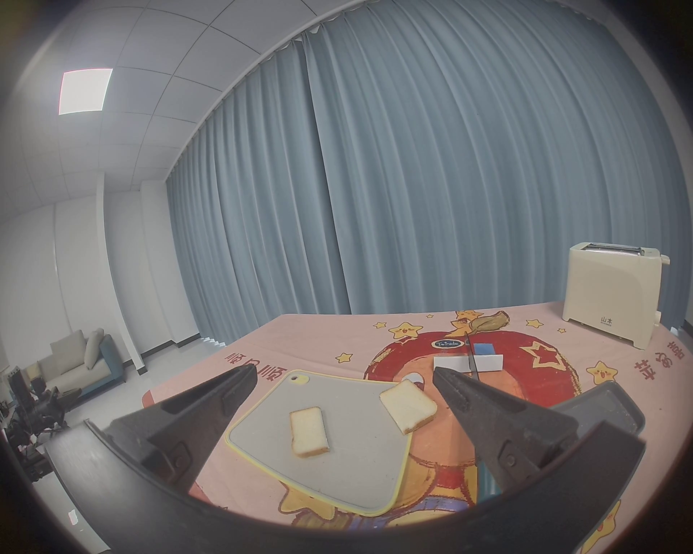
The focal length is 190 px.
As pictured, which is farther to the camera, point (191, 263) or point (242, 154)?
point (191, 263)

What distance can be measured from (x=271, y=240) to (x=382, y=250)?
2.881ft

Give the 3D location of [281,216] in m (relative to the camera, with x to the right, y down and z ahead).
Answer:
(-0.459, -0.435, 1.266)

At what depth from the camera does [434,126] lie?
742 millimetres

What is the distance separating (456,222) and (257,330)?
1007mm

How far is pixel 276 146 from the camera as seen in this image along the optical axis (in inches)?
45.36

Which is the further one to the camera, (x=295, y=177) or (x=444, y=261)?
(x=295, y=177)

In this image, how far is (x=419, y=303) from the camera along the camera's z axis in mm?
1003

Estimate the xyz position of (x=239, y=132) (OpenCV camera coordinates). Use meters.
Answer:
(-0.965, -1.314, 1.300)

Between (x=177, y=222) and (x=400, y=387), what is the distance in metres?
3.392

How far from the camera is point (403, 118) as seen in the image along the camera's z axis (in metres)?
0.791

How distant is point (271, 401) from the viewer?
280 mm

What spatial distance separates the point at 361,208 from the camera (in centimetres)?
102.5

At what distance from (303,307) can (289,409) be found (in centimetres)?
115.3

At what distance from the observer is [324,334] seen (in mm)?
522

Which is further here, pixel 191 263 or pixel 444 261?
pixel 191 263

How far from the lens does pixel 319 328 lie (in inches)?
22.26
